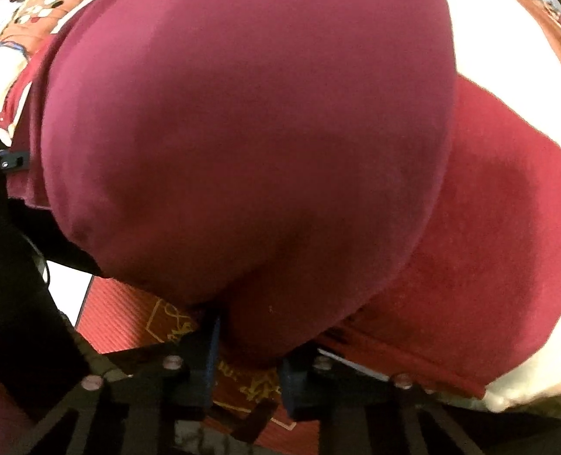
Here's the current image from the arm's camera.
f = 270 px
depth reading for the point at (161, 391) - 2.4 in
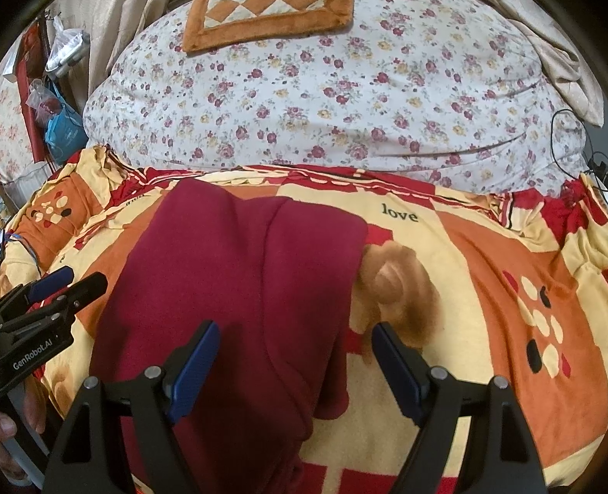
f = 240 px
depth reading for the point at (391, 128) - 14.1 in
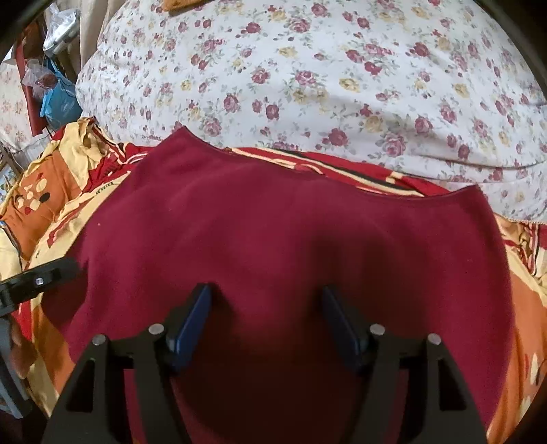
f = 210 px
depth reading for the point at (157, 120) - 12.3 in
